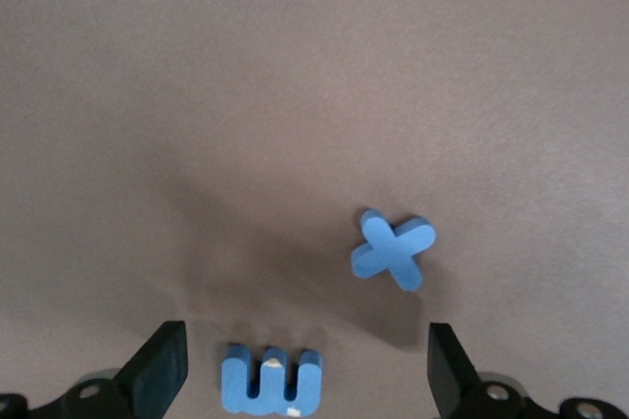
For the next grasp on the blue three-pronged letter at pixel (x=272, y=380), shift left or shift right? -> Should be left.
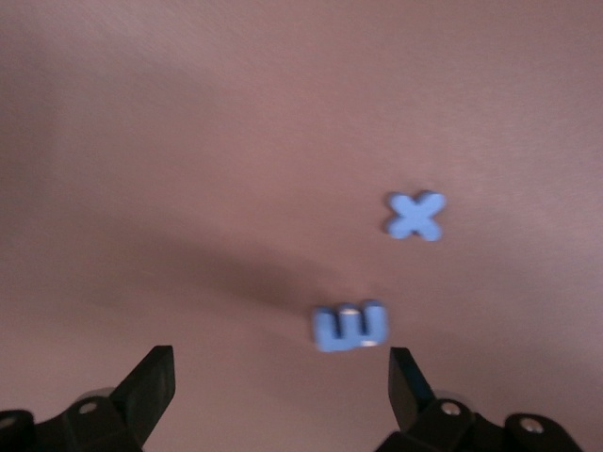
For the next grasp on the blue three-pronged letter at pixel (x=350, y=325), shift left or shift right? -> Should be right.
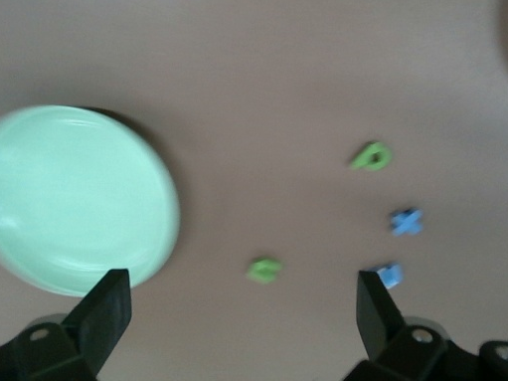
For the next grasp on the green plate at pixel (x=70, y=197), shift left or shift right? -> Should be left.
